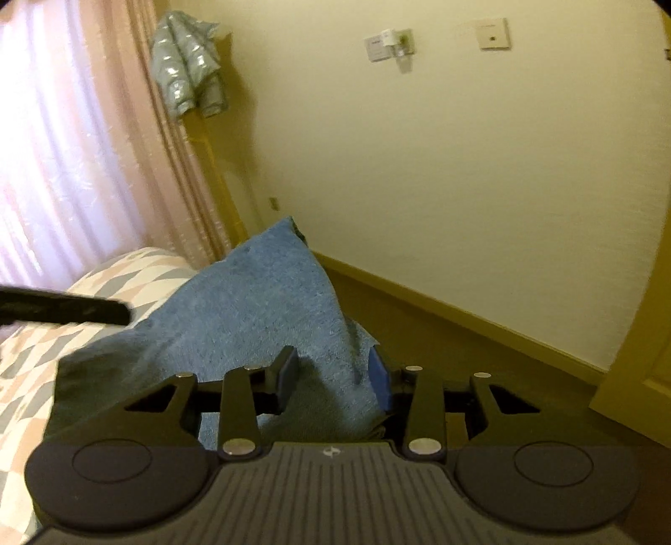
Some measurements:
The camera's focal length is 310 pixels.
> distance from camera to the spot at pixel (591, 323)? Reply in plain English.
It's 0.74 m away.
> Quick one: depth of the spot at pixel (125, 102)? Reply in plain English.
1.32 m.
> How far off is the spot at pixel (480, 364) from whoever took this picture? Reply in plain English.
Close to 1.07 m.
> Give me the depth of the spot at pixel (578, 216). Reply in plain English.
It's about 0.65 m away.
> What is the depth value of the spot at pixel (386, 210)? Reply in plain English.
Maybe 1.28 m.
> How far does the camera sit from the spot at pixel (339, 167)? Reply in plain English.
About 1.36 m.
